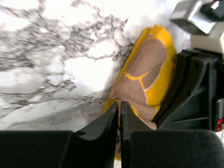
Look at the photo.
Which one is less deep in the scene, the yellow towel at 152,70 or point 47,69?
point 47,69
Which one is less deep in the scene, point 69,50 or point 114,121?
point 114,121
Which one is less deep in the scene, point 101,49 or point 41,87?
point 41,87
What is the distance between the camera and point 29,123 in millimeters? A rough figure will do.
142
